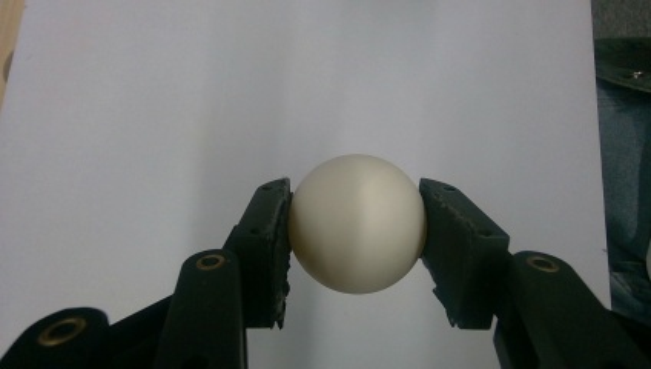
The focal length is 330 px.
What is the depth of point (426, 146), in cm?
24.6
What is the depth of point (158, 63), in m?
0.293
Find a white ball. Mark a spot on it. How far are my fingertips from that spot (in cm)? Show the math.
Where the fingertips would meet: at (355, 203), depth ≈ 11.2 cm
White ball: at (355, 209), depth ≈ 7.3 cm
Ahead = object depth − fingertip depth = 7.3 − 11.2 = -3.9 cm
Right of the fingertips ≈ -0.4 cm
Down from the fingertips ≈ -0.1 cm
Straight-line distance = √(ahead² + right² + down²) = √((-3.9)² + (-0.4)² + (-0.1)²) = 3.9 cm
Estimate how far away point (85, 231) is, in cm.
27.5
